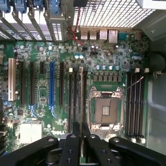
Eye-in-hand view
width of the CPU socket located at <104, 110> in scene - 3.1 inches
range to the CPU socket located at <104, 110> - 11.5 inches
